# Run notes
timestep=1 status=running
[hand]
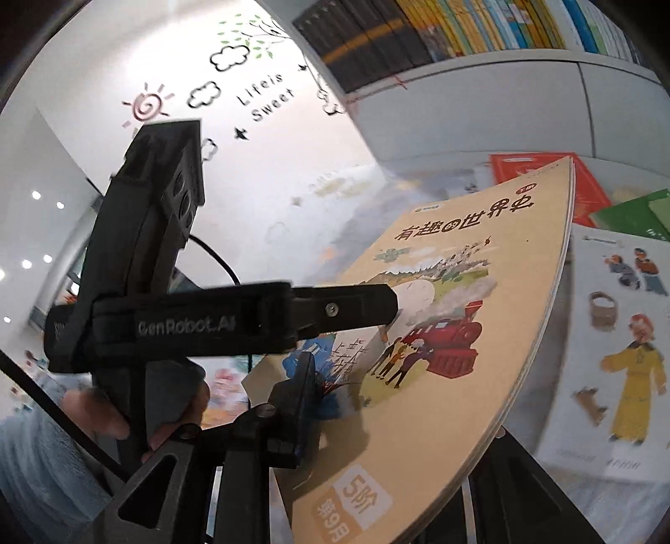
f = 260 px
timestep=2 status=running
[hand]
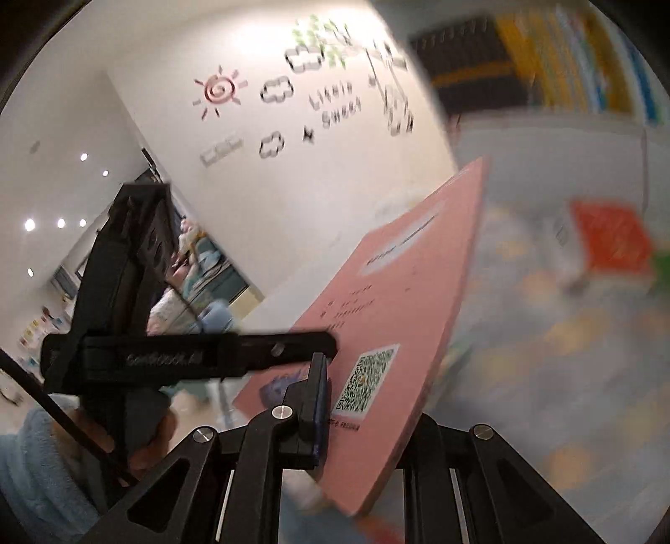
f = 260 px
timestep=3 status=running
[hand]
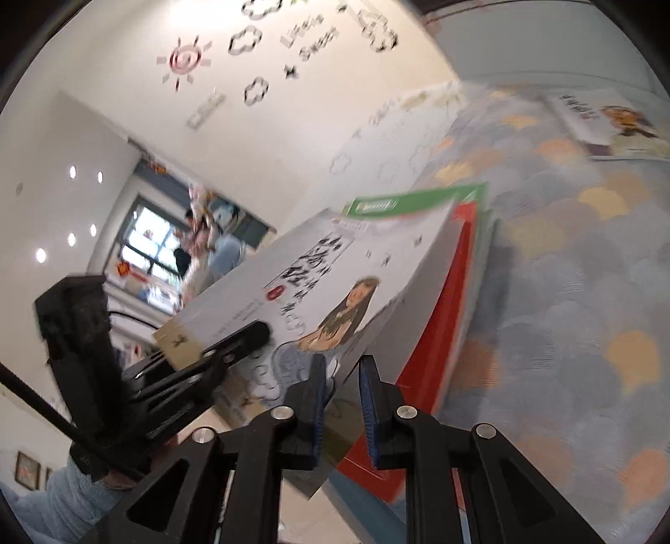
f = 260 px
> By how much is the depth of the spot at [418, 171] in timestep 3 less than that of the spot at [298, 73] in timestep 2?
893 mm
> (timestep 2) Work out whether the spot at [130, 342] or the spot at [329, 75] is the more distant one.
the spot at [329, 75]
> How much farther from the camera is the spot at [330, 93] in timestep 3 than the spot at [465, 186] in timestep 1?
978 mm
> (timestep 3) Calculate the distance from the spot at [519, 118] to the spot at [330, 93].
roughly 1512 mm
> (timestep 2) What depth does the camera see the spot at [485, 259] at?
roughly 328 mm
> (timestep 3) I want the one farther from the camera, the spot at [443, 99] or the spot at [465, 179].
the spot at [443, 99]
